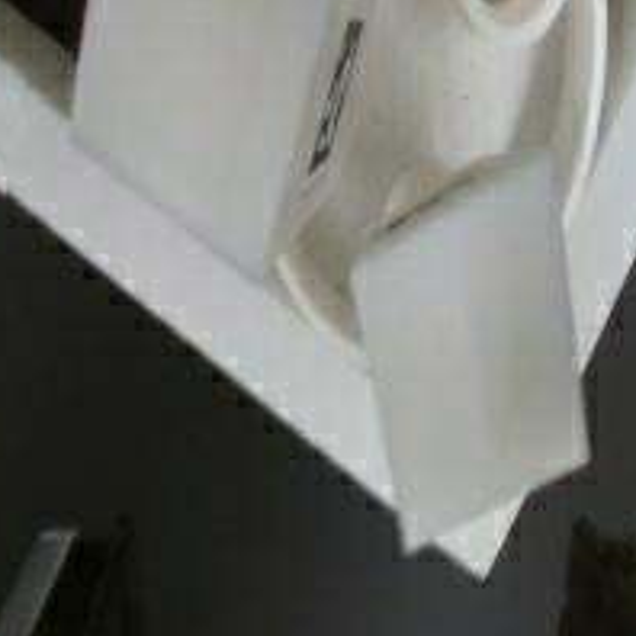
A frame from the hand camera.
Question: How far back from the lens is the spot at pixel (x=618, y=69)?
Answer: 0.148 m

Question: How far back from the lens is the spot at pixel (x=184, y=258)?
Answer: 0.155 m

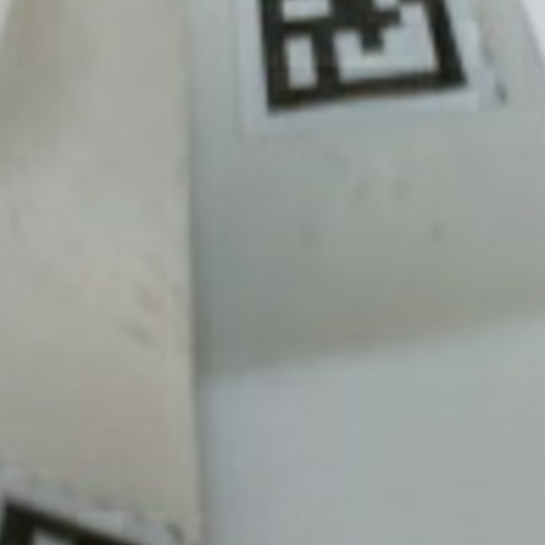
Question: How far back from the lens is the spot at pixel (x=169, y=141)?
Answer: 0.153 m

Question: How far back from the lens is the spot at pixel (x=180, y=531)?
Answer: 0.121 m

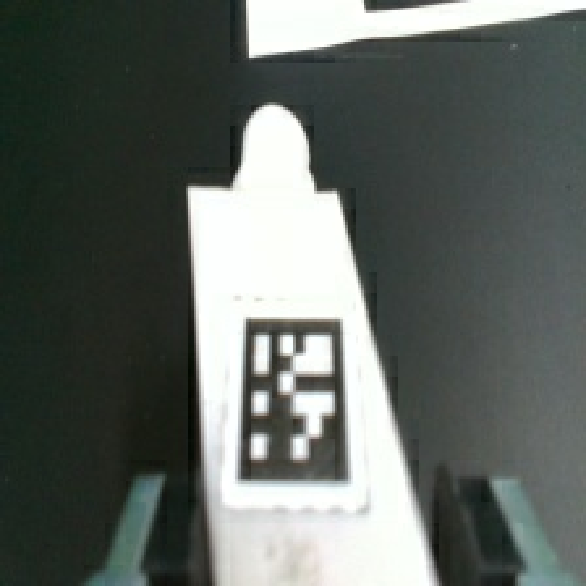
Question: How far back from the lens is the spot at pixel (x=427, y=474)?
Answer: 0.108 m

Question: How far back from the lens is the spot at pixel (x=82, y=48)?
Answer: 0.181 m

